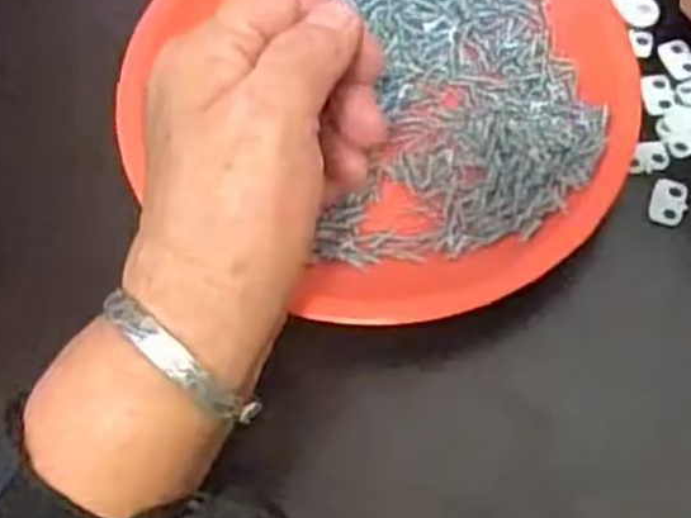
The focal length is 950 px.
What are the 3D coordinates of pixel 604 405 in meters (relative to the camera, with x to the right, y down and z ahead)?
(0.095, 0.053, 0.349)

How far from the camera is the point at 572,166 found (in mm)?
344

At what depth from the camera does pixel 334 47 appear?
10.58 inches

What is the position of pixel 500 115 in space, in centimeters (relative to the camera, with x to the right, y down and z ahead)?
(6.1, -5.7, 36.9)

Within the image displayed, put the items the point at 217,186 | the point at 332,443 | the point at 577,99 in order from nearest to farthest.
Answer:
the point at 217,186 → the point at 332,443 → the point at 577,99

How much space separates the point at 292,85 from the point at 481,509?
0.164 meters

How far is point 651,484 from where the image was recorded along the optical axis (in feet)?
1.130

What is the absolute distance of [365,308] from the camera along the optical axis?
1.069ft

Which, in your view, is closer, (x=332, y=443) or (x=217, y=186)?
(x=217, y=186)

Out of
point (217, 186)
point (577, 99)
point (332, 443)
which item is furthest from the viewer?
point (577, 99)

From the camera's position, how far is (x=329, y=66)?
265 mm

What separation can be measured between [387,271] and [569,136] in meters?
0.086

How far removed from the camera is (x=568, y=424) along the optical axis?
0.346 meters

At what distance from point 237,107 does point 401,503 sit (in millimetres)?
154

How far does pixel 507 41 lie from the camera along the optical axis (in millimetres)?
382

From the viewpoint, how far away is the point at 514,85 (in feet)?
1.227

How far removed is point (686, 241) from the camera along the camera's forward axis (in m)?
0.354

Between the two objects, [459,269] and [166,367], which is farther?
[459,269]

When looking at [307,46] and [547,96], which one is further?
[547,96]

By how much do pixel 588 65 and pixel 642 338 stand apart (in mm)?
108

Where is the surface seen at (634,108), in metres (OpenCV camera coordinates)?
(0.108, -0.056, 0.346)

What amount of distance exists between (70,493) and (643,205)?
0.749 feet
